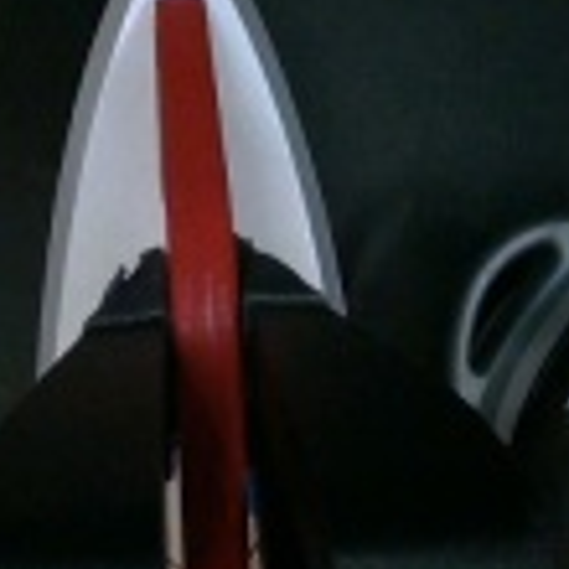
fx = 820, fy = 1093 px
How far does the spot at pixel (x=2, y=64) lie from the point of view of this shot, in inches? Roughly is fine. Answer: 9 inches
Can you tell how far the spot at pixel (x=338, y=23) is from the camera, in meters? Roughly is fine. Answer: 0.24 meters
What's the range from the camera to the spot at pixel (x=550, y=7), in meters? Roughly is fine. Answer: 0.25 meters
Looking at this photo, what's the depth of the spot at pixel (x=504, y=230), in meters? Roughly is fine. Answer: 0.25 meters
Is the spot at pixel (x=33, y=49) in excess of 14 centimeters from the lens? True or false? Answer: True
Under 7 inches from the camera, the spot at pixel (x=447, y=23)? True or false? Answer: False
